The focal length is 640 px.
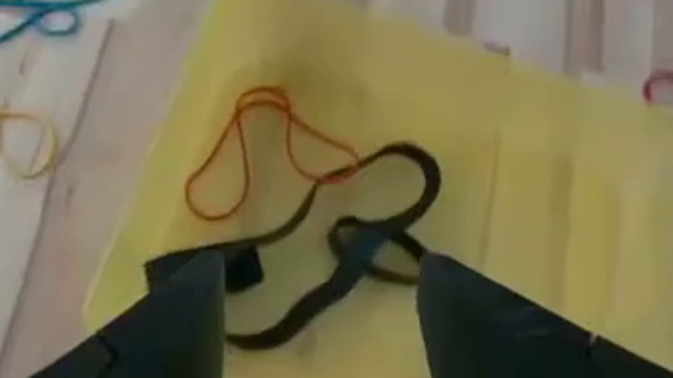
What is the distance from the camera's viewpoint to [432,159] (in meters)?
0.353

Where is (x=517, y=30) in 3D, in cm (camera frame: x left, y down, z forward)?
(-10.8, -9.6, 39.9)

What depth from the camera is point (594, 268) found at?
0.360m

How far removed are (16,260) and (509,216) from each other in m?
0.259

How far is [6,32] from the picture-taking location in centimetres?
33.8

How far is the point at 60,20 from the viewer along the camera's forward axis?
347 millimetres

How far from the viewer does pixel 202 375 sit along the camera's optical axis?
8.4 centimetres

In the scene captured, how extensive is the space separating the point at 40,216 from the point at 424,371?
0.208 meters

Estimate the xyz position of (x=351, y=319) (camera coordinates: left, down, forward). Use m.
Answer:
(-0.006, 0.065, 0.326)

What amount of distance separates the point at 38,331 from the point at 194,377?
25.7cm

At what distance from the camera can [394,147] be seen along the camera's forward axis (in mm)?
355

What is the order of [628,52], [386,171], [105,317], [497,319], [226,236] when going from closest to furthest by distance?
[497,319], [105,317], [226,236], [386,171], [628,52]

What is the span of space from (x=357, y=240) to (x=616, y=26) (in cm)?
22.7

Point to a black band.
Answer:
(343, 262)

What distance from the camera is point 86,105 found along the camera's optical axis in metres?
0.335

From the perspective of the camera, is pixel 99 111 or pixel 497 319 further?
pixel 99 111

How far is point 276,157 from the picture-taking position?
344 mm

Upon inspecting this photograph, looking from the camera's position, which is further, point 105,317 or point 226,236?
point 226,236

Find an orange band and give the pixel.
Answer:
(240,173)
